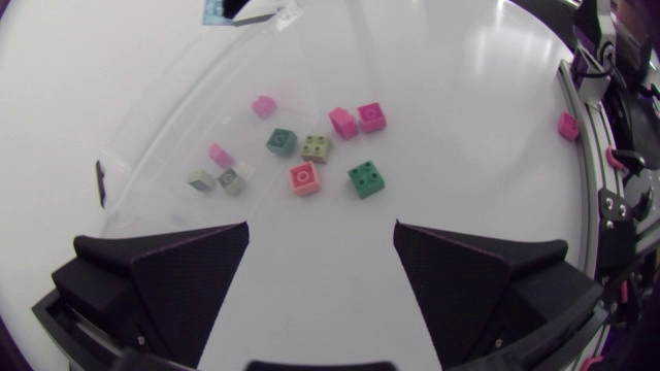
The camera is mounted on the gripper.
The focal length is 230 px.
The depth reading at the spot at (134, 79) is 16.8in.
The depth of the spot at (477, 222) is 8.1in.
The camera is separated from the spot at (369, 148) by 11.6in.
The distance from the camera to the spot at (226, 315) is 9.3in.
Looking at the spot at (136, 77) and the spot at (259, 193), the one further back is the spot at (136, 77).
